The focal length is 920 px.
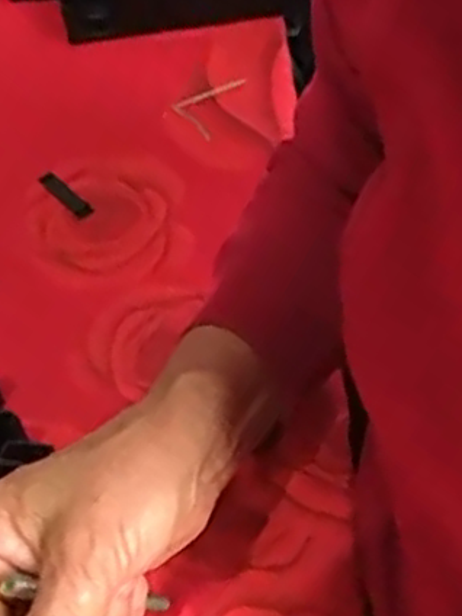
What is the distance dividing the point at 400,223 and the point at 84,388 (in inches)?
9.43

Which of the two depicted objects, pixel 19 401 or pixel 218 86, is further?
pixel 218 86

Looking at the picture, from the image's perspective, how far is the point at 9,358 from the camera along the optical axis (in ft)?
1.60

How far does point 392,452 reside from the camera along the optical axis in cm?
31.5

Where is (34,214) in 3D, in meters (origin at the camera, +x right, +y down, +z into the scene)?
(-0.117, -0.054, 0.569)

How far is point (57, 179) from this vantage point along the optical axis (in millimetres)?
588

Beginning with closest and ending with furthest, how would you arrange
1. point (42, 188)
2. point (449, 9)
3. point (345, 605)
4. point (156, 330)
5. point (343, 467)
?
point (449, 9)
point (345, 605)
point (343, 467)
point (156, 330)
point (42, 188)

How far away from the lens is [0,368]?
482 millimetres

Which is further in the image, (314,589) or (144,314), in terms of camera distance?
(144,314)

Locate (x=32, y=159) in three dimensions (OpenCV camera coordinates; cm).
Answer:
(-12.3, -9.1, 59.9)

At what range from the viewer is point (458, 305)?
25.8cm

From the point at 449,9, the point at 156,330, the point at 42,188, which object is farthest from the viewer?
the point at 42,188

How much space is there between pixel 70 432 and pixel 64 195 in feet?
0.56

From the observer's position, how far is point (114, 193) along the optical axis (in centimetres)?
57.8

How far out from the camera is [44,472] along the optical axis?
30.2 cm

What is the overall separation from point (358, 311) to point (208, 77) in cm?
36.7

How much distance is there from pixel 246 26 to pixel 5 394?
33.5 cm

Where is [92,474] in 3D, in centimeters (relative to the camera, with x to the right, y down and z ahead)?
(-4.5, 5.4, 29.6)

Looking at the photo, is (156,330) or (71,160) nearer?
(156,330)

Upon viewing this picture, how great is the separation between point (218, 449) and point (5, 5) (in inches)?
19.79

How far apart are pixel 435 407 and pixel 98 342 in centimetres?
25.6

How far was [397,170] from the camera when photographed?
0.982 feet

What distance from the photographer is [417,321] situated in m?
0.28
